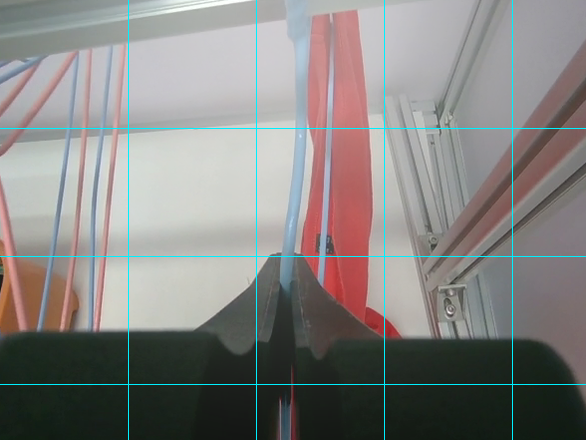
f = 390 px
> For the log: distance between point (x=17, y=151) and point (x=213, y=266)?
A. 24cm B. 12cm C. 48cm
C
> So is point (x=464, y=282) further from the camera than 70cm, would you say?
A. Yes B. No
B
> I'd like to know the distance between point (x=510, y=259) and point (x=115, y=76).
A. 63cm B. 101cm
A
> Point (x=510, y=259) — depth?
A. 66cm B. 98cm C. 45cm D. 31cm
C
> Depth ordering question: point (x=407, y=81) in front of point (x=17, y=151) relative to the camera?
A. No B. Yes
B
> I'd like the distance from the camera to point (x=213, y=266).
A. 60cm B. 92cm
A
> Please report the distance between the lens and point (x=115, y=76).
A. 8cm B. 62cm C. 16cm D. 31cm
B
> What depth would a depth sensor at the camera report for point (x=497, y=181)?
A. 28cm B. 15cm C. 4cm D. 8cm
A
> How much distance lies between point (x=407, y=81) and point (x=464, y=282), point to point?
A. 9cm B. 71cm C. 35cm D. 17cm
C
